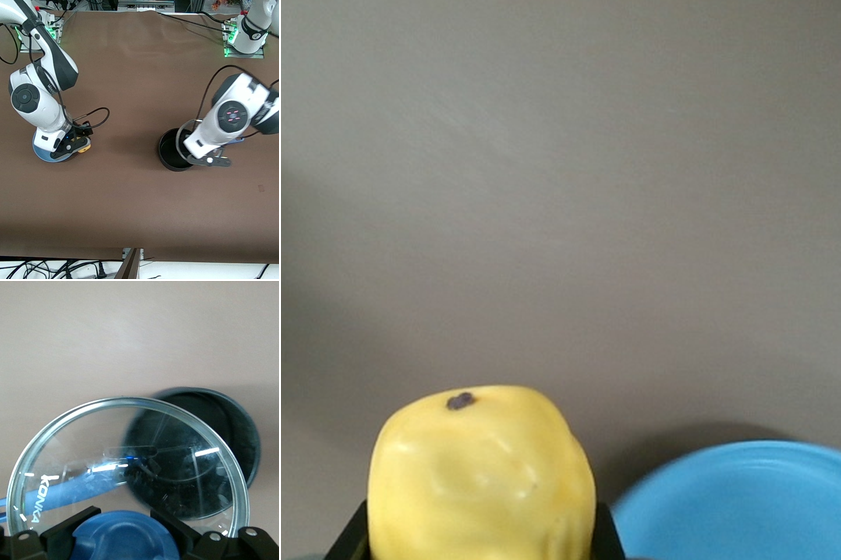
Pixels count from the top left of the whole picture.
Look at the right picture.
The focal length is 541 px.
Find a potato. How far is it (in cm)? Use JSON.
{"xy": [481, 526], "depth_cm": 11.5}
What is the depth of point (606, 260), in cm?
30.8
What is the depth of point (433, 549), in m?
0.12
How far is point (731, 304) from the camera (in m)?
0.30
